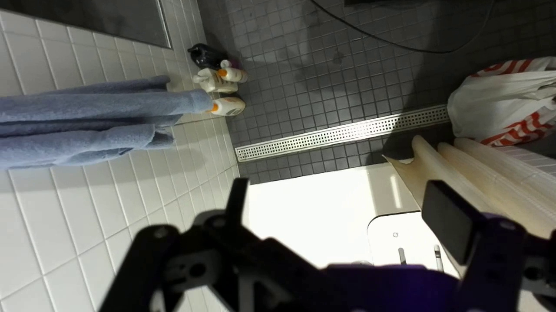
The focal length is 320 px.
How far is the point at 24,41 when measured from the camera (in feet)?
2.119

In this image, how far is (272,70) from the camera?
142.3cm

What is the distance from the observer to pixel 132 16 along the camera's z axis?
100.8 cm

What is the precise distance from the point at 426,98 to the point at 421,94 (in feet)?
0.087

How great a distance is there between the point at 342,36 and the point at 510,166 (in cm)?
81.2

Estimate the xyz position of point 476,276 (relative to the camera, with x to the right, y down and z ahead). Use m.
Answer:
(0.052, 0.031, 0.083)

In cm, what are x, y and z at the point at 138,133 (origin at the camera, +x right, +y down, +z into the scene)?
(-29.3, -4.8, 66.8)

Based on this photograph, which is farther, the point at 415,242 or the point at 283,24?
the point at 283,24

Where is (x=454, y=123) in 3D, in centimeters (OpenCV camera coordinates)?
(66.3, -12.5, 120.3)

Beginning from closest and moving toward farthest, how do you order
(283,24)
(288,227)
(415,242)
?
(415,242), (283,24), (288,227)

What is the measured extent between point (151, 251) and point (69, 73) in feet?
2.661

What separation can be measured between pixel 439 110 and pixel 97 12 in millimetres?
1205

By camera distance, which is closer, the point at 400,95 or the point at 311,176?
the point at 400,95

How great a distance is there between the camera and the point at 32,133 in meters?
0.534

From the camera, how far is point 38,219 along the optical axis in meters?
0.594

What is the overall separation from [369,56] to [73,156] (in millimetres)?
1108

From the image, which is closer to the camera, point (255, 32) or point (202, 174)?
point (202, 174)

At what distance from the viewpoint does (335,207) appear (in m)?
1.449

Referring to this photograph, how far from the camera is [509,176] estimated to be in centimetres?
74.7

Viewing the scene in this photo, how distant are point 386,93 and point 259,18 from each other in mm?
639

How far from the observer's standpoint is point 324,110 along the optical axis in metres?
1.383

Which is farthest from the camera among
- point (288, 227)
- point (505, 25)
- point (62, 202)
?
point (288, 227)

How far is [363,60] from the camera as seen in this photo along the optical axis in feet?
4.277
